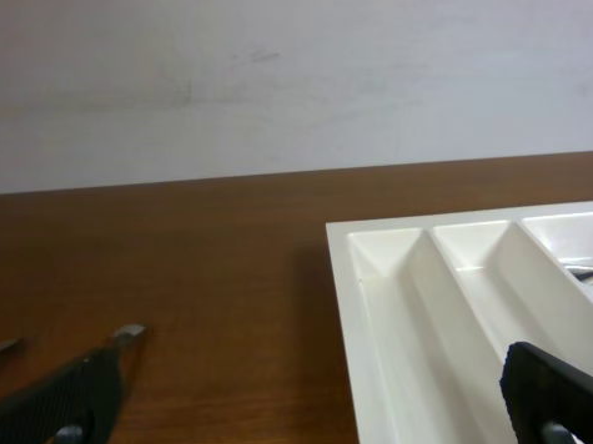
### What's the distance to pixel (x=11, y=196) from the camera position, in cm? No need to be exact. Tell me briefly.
Roughly 63 cm.

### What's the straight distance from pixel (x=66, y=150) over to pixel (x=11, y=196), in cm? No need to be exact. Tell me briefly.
Best guess: 12 cm.

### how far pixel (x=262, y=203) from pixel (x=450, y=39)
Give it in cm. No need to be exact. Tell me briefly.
~34 cm

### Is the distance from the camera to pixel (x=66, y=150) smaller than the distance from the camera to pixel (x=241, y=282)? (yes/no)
No

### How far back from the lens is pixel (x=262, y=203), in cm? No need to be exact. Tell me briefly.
Somewhere near 54 cm.

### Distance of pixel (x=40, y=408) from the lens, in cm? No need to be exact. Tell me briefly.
Around 7 cm.

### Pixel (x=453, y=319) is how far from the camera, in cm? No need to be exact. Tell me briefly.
About 30 cm.

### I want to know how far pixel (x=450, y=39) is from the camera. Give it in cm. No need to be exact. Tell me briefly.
About 54 cm from the camera.

